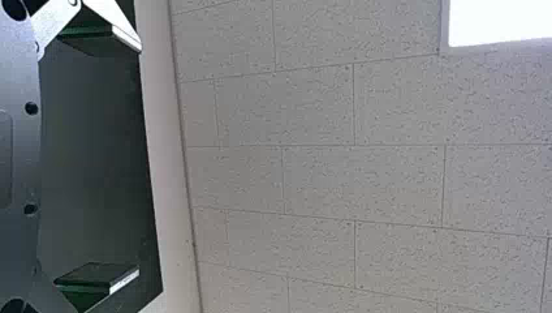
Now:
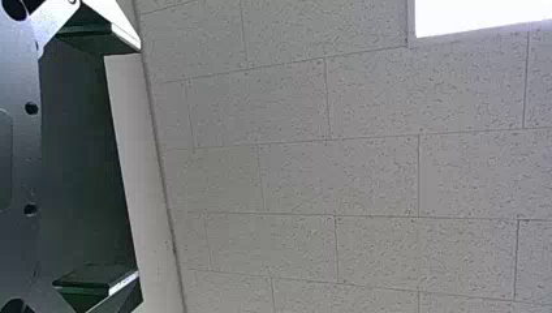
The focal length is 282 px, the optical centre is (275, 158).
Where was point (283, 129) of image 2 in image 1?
[307, 132]
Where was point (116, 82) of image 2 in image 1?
[149, 80]
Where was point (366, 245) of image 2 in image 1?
[385, 253]
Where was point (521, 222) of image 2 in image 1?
[550, 240]
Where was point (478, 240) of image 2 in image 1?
[504, 256]
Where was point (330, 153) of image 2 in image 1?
[353, 158]
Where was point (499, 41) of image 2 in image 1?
[539, 52]
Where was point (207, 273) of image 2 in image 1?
[225, 268]
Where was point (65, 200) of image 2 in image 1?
[99, 190]
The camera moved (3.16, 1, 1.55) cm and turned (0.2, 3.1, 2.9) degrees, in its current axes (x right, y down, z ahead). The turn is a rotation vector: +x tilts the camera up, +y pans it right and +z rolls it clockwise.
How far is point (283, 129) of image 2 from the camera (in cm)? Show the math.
Match in image 1: (307, 132)
Lens distortion: small
Corrected for the turn = (307, 132) rotated by (-0.2, -3.1, -2.9) degrees = (290, 132)
Disparity in x = 290 - 283 = 7 px, too small to triangulate
Depth ≈ 109.1 cm
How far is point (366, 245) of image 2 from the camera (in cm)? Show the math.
Match in image 1: (385, 253)
Lens distortion: small
Corrected for the turn = (385, 253) rotated by (-0.2, -3.1, -2.9) degrees = (372, 247)
Disparity in x = 372 - 366 = 6 px, too small to triangulate
Depth ≈ 107.7 cm
